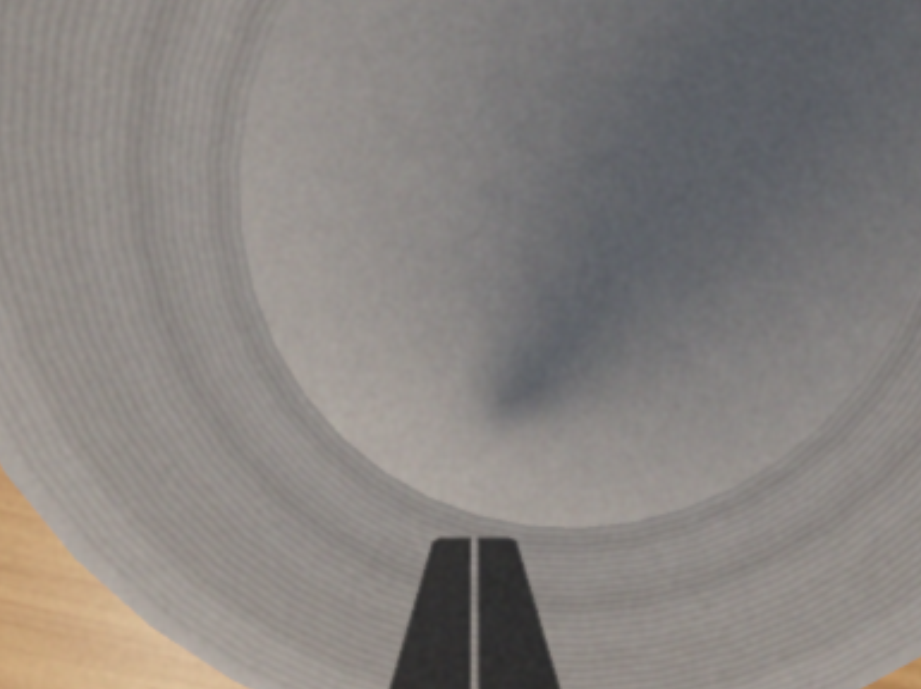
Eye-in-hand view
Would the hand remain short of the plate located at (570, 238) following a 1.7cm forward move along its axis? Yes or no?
yes
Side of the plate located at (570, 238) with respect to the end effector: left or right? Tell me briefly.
Confirmed: right.
